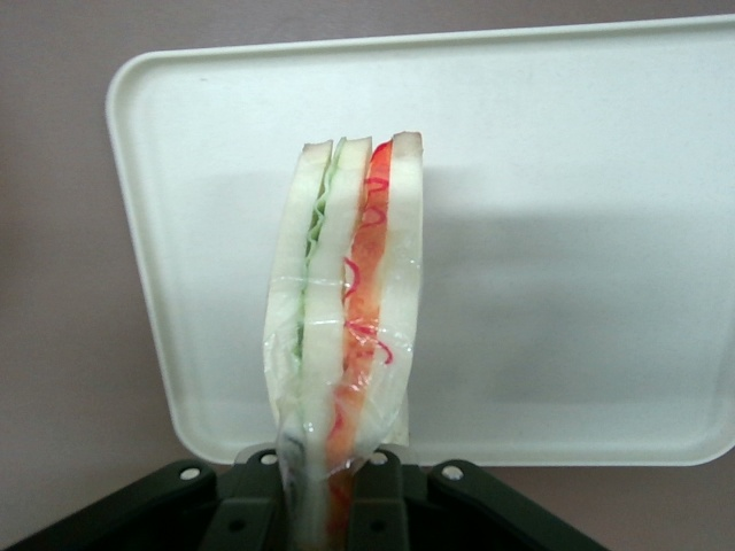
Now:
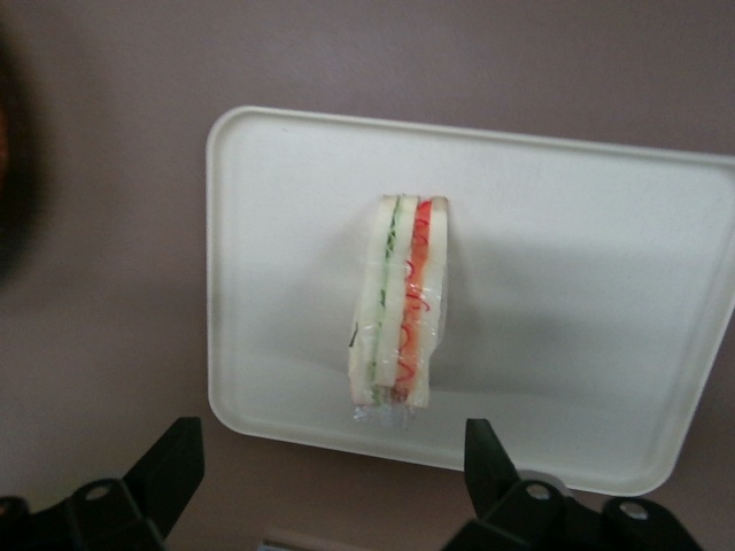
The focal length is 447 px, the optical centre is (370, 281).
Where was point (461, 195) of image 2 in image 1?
[437, 126]
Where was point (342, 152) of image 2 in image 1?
[279, 94]
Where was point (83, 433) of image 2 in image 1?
[37, 493]
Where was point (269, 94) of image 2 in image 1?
[174, 35]
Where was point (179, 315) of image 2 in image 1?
[121, 334]
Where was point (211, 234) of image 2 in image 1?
[137, 227]
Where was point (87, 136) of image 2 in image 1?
out of view
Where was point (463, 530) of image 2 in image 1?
on the gripper
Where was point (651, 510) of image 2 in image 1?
on the gripper
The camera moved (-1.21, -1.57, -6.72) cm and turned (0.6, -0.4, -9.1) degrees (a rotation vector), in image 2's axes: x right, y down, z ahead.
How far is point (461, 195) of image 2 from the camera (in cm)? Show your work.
In image 1: (437, 126)
Lens distortion: small
With the camera's turn undone = (437, 126) rotated by (-0.6, 0.4, 9.1) degrees = (463, 144)
Parallax in y = 144 − 195 = -51 px
Pixels from centre = 144 − 281 = -137 px
Depth = (focal length × move down − pixels from centre × move ahead) / parallax = (447 × (-1.57) − (-137) × (-6.72)) / (-51) = (-701.79 − 920.64) / (-51) = -1622.43 / (-51) = 31.8 cm
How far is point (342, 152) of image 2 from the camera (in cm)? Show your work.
In image 1: (279, 94)
Lens distortion: small
With the camera's turn undone = (279, 94) rotated by (-0.6, 0.4, 9.1) degrees = (313, 88)
Parallax in y = 88 − 152 = -64 px
Pixels from centre = 88 − 281 = -193 px
Depth = (focal length × move down − pixels from centre × move ahead) / parallax = (447 × (-1.57) − (-193) × (-6.72)) / (-64) = (-701.79 − 1296.96) / (-64) = -1998.75 / (-64) = 31.2 cm
